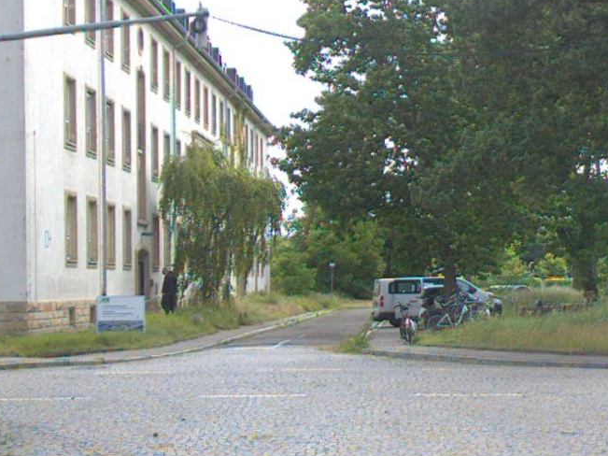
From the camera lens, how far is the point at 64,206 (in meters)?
47.2

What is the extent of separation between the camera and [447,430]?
51.4 feet

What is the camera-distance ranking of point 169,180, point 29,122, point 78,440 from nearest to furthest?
point 78,440 < point 29,122 < point 169,180

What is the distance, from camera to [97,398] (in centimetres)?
2131

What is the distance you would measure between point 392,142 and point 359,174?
2154 mm

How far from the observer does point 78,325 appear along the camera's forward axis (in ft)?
160

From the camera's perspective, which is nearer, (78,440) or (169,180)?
(78,440)

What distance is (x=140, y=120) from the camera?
60.7 m

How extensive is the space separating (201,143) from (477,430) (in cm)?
6039

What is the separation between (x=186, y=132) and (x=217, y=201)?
1017 centimetres

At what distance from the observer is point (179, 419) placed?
58.4ft

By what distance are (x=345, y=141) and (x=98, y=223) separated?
28.5ft

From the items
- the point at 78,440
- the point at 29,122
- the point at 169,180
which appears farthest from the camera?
the point at 169,180

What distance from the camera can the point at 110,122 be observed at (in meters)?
54.7

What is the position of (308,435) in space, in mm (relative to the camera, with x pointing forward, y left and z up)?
(15275, -46, -2003)

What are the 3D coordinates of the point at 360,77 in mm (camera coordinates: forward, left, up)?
(56978, -2166, 5405)

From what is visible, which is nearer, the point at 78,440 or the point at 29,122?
the point at 78,440

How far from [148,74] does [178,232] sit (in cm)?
986

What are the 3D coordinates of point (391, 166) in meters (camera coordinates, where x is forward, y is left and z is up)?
(50.34, -2.92, 1.93)

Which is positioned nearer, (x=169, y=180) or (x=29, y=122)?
(x=29, y=122)

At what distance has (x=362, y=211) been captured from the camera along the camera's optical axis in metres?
50.1

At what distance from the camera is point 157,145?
63.6 m

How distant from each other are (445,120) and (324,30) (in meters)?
5.21
